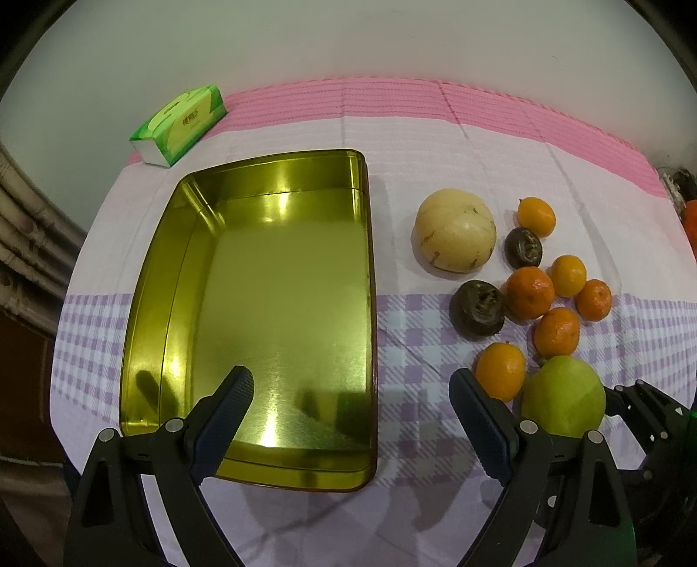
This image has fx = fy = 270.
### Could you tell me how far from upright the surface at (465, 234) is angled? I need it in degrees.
about 61°

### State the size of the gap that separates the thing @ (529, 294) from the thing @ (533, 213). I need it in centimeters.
about 5.5 centimetres

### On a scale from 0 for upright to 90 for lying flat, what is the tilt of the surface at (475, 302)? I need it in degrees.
about 79°

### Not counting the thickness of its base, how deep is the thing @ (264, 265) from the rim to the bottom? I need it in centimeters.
about 4.4 centimetres

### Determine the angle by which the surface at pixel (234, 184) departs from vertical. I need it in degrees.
about 2°

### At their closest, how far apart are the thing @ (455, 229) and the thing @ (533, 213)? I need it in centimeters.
about 6.1 centimetres

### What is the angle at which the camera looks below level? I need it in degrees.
about 65°

